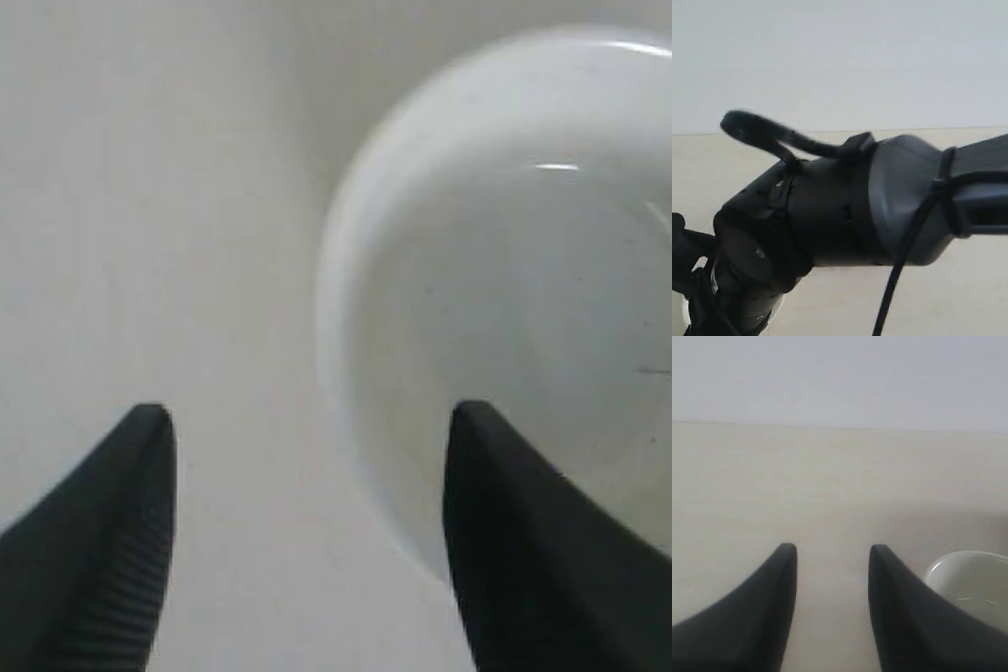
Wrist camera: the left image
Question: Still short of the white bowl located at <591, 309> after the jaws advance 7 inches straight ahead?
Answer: no

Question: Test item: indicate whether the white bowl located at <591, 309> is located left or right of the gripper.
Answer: right

